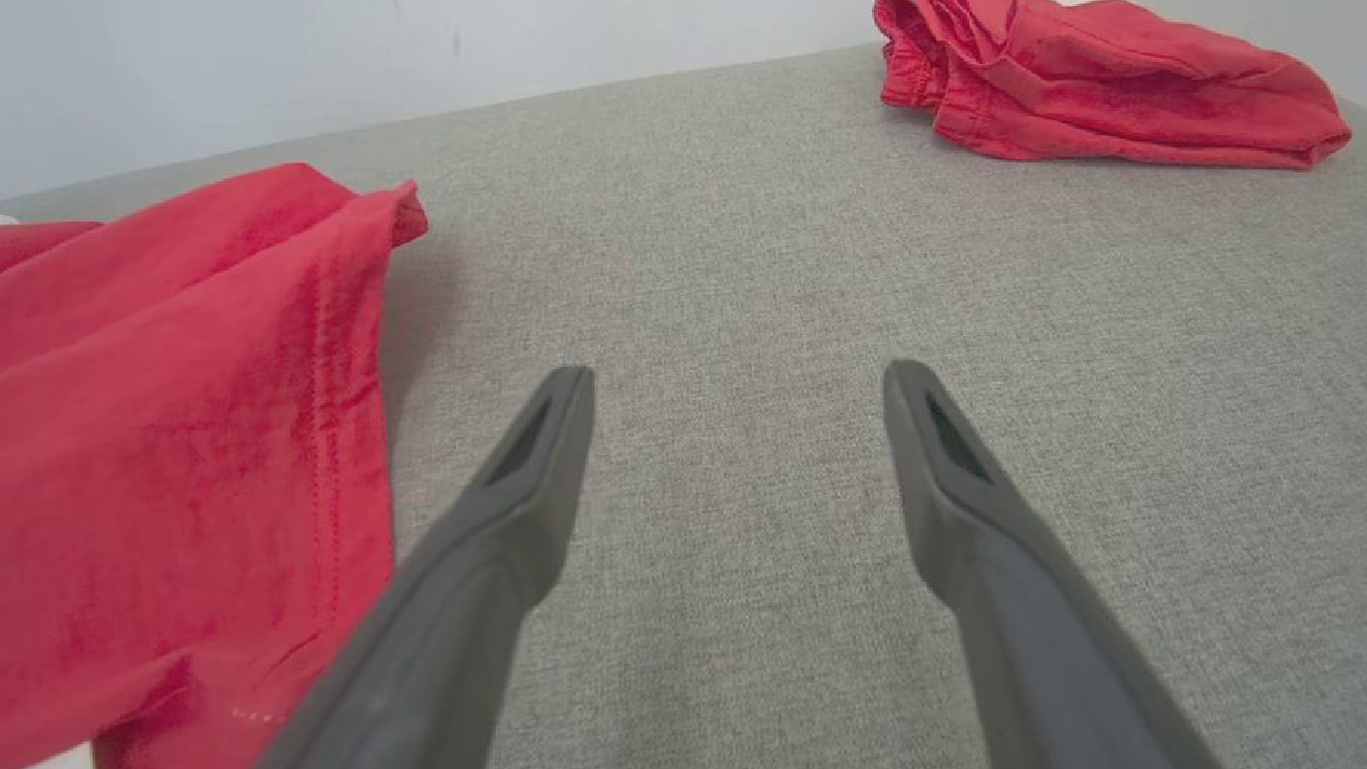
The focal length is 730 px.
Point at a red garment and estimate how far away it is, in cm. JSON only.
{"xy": [1049, 82], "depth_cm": 27.7}
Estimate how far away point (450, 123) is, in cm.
40.7
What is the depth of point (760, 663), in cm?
15.6
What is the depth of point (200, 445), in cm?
17.6
